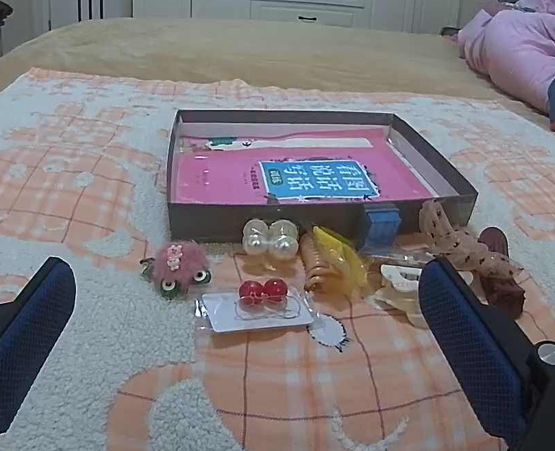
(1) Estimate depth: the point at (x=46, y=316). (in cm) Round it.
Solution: 9cm
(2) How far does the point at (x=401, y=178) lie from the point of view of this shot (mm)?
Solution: 488mm
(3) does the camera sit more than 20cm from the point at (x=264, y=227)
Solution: yes
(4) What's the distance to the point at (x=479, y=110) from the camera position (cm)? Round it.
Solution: 77cm
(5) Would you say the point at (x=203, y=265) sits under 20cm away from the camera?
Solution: no
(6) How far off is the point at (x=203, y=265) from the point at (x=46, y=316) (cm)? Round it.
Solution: 21cm
